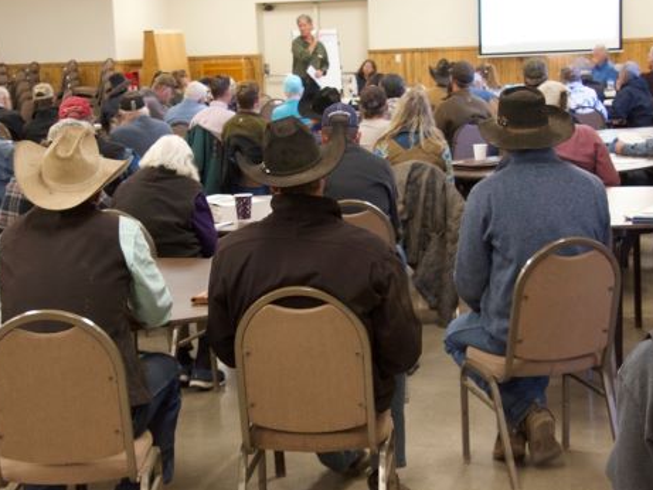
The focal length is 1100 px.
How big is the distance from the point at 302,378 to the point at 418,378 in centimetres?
217

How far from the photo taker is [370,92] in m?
6.11

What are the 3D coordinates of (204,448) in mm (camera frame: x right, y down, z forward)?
(-487, 813, 4410)

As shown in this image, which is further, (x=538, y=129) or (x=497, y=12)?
(x=497, y=12)

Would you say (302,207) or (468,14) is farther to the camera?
(468,14)

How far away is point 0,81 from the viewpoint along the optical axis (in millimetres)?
15584

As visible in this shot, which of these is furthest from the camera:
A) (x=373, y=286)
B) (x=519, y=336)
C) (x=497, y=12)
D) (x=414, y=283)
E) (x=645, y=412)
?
(x=497, y=12)

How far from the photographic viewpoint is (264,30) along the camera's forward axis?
17848 mm

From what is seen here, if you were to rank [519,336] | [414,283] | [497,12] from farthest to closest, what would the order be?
1. [497,12]
2. [414,283]
3. [519,336]

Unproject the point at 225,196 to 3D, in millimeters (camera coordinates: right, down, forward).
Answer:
(-543, -264, 5950)

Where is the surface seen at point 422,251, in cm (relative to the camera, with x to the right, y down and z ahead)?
(47, 3, 540)

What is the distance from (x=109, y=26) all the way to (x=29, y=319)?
1375 cm

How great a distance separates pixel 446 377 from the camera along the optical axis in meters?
5.16

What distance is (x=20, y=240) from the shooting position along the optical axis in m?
3.24

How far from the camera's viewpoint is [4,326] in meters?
2.85

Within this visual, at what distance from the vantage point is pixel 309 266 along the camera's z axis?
3059 millimetres

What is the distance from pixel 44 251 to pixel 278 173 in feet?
2.35

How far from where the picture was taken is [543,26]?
1654 centimetres

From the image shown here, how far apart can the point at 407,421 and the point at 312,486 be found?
76cm

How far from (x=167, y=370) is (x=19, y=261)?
596 mm

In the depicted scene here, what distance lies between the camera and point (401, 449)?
150 inches

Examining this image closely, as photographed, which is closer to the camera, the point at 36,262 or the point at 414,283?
the point at 36,262

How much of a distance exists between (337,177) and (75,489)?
201cm
